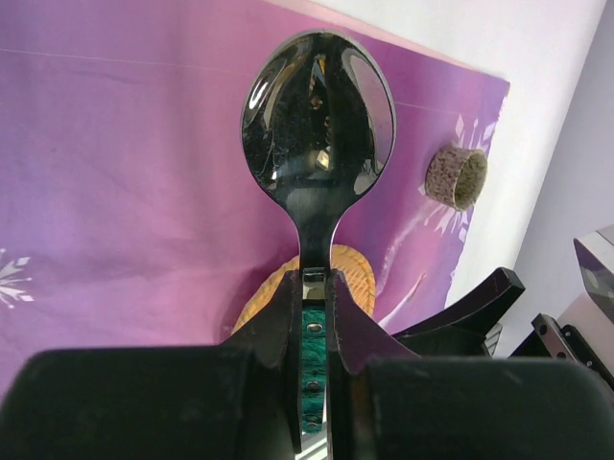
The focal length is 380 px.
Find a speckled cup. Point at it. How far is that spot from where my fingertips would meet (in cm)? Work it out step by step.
Where the fingertips would meet: at (314, 278), depth ≈ 14.9 cm
Speckled cup: at (457, 170), depth ≈ 39.9 cm
Ahead = object depth − fingertip depth = 39.9 − 14.9 = 25.0 cm
Right of the fingertips ≈ 15.4 cm
Down from the fingertips ≈ -8.4 cm
Distance = √(ahead² + right² + down²) = √(25.0² + 15.4² + (-8.4)²) = 30.5 cm
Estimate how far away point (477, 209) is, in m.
0.546
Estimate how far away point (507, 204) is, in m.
0.620
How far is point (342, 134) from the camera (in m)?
0.111
